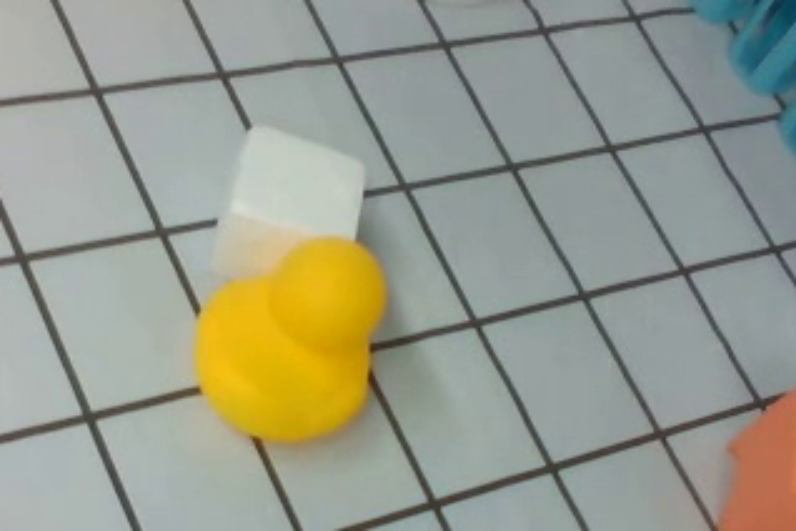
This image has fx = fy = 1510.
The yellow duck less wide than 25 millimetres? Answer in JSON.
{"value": false}

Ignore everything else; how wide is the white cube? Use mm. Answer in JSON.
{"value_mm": 34}

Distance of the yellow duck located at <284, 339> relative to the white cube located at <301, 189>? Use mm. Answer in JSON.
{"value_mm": 48}

